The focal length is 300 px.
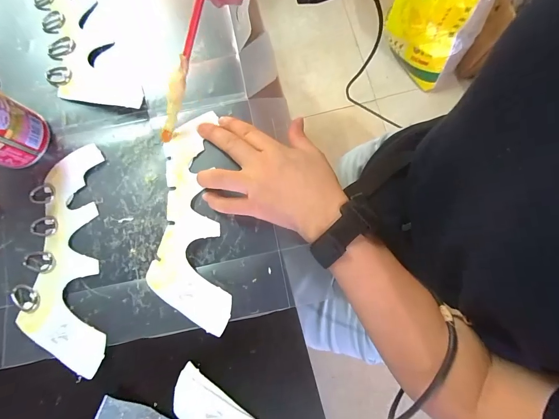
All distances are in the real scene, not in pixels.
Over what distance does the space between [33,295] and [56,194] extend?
101 millimetres

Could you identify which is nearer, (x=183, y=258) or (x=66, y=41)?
(x=183, y=258)

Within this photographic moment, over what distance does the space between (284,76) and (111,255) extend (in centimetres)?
103.0

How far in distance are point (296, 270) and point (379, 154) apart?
0.20 m

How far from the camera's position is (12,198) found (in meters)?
0.31

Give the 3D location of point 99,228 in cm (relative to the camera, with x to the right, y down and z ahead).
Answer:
(-18.2, 1.9, 30.1)

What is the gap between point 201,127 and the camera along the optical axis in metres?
0.31

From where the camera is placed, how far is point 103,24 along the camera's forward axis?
1.122ft

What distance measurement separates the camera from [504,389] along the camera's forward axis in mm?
202

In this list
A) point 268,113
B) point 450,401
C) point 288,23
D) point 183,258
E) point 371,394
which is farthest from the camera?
point 288,23

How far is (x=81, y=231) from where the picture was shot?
0.984ft

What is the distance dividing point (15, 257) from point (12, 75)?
0.20 metres

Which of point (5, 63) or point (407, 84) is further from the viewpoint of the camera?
point (407, 84)

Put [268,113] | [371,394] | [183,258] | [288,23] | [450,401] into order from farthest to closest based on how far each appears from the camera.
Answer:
[288,23] → [371,394] → [268,113] → [183,258] → [450,401]

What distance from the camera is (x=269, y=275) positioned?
0.29 meters

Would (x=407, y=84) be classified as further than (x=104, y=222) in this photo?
Yes

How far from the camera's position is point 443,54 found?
1.00 metres

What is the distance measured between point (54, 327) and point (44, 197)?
0.422ft

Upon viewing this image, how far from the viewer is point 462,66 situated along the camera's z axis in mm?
1070

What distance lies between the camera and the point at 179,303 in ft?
0.89

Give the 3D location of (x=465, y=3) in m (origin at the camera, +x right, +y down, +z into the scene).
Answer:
(0.511, -0.564, 0.829)

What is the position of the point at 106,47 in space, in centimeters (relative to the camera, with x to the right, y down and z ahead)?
(-19.2, -17.9, 33.5)

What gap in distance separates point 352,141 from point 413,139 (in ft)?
2.54
